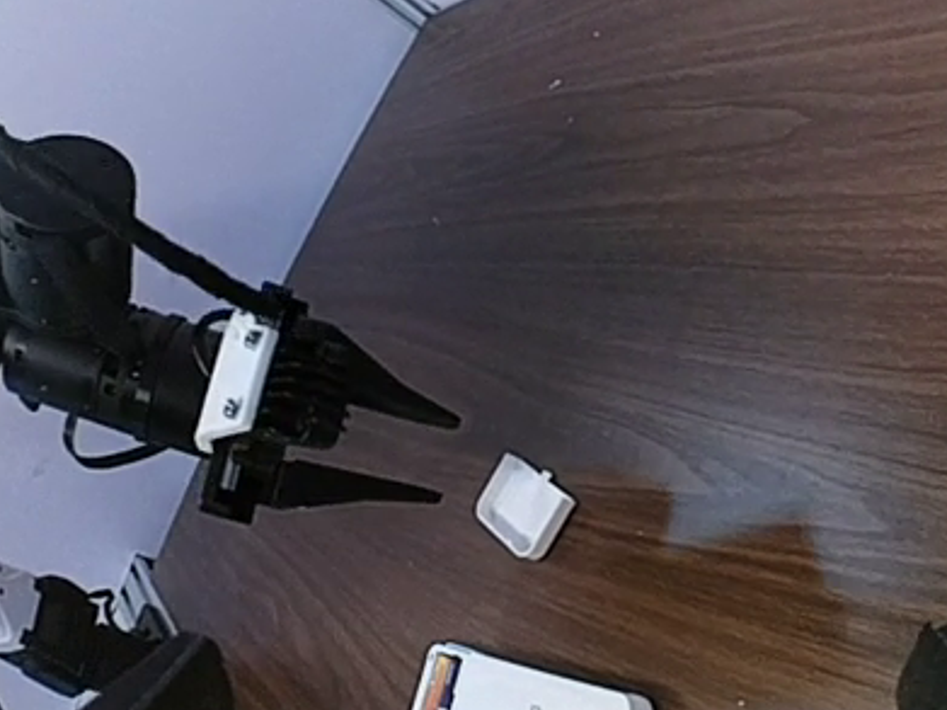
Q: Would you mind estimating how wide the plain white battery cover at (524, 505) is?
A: About 0.04 m.
